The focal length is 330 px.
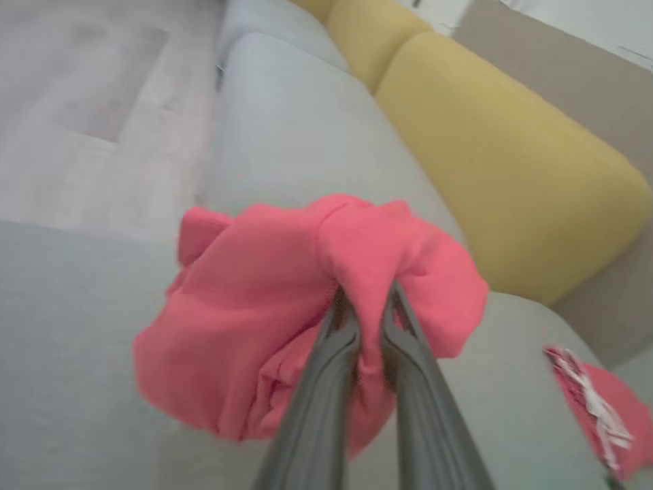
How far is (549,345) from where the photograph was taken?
548mm

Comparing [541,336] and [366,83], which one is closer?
[541,336]

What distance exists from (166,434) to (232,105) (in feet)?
2.822

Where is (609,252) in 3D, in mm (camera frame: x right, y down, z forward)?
(716, 18, 753)

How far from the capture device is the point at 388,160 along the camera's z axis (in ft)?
2.917

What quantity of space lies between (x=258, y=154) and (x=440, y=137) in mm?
664

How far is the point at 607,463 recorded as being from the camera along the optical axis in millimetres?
382

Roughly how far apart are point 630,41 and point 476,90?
69.9 cm

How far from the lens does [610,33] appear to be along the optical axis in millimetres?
1138

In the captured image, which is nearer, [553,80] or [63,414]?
[63,414]

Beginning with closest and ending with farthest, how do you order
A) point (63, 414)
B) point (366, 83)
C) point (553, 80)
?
1. point (63, 414)
2. point (553, 80)
3. point (366, 83)

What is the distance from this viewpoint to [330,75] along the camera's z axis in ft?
4.161

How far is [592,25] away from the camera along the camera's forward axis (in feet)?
3.960

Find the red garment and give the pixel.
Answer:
(239, 320)

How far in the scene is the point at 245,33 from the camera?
4.658ft

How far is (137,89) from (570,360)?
159.5 centimetres

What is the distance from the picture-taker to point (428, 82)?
3.968 feet

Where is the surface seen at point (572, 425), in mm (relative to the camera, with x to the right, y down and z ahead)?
(346, 256, 413)
